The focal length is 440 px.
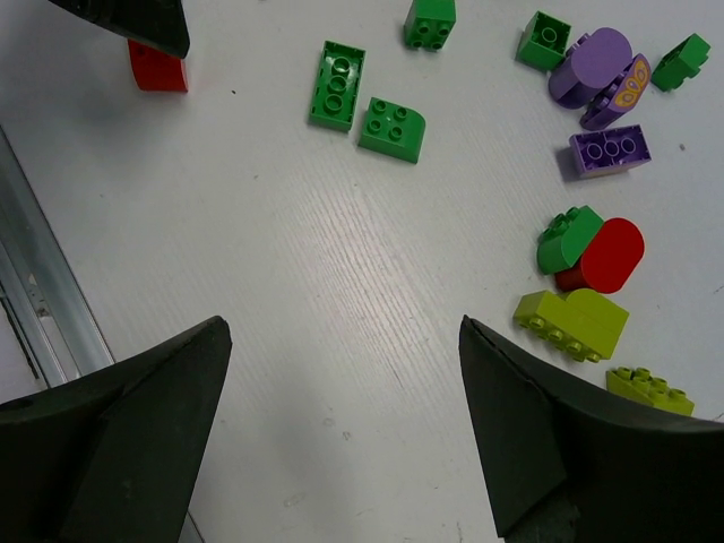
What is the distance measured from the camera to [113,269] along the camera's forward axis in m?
0.289

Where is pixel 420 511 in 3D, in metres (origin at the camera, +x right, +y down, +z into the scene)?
(0.039, 0.157, 0.296)

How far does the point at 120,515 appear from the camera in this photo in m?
0.083

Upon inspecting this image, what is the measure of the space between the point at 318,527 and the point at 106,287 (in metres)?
0.207

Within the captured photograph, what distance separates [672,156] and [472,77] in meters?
0.192

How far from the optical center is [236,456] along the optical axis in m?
0.282

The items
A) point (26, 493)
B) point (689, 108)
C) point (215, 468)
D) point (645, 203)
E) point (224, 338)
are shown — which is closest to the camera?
point (26, 493)

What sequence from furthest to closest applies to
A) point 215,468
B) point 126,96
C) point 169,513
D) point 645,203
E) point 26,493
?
1. point 645,203
2. point 126,96
3. point 215,468
4. point 169,513
5. point 26,493

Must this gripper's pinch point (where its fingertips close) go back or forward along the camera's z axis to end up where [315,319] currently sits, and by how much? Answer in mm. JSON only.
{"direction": "forward", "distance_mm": 157}

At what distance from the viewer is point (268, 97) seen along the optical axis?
0.328 m

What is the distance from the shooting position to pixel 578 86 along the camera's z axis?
34.9 cm

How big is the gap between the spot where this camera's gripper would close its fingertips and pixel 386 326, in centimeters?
16.7

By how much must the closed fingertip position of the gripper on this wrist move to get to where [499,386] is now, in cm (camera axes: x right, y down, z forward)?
(3.9, 0.9, -4.3)

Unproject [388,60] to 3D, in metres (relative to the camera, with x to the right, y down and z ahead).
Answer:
(0.021, -0.173, 0.351)

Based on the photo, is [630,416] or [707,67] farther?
[707,67]

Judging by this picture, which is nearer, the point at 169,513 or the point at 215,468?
the point at 169,513

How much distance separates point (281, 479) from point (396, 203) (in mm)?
207

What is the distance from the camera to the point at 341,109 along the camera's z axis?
0.324 metres

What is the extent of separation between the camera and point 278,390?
0.294 meters

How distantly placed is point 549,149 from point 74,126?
0.357m

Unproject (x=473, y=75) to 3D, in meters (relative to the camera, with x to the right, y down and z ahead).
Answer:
(0.091, -0.167, 0.362)

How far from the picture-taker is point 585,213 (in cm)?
32.1

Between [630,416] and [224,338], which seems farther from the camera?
[224,338]

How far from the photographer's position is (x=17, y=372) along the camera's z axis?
0.265 metres

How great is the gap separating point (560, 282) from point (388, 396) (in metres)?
0.157

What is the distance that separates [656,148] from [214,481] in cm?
43.8

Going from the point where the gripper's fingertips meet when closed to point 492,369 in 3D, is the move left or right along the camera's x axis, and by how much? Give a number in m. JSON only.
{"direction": "right", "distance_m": 0.039}
